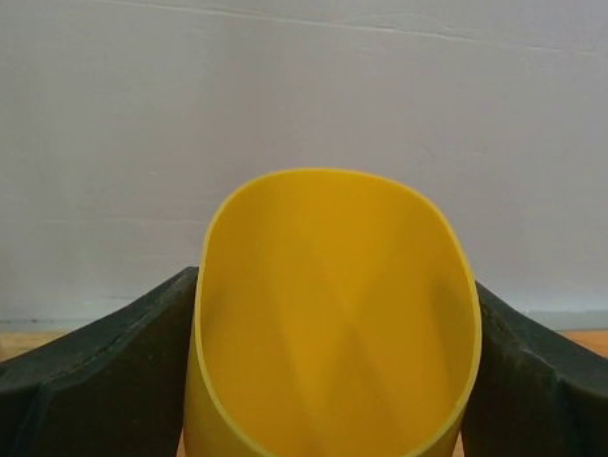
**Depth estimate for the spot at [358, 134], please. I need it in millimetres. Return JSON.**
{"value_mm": 341}

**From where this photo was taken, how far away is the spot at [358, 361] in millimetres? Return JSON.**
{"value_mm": 166}

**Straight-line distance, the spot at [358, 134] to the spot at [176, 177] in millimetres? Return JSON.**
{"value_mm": 125}

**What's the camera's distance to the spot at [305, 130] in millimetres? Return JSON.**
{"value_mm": 335}

